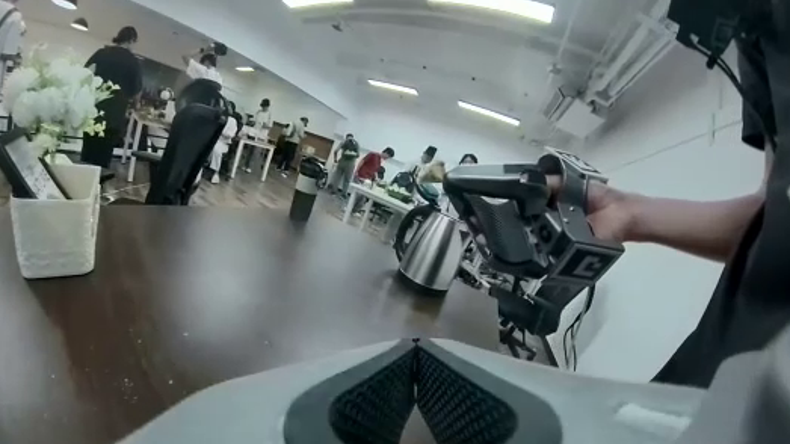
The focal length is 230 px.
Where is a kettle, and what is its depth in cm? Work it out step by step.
Pixel: (431, 257)
Opposite edges: (411, 282), (445, 215)
Span in the image = √((445 - 411)² + (282 - 215)²) = 75 px
Real span ≈ 19.3 cm
Depth = focal length × real span / span in the image = 230 × 19.3 / 75 = 59.2 cm
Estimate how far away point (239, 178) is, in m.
3.55
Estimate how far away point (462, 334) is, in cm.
45.2
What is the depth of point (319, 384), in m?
0.07
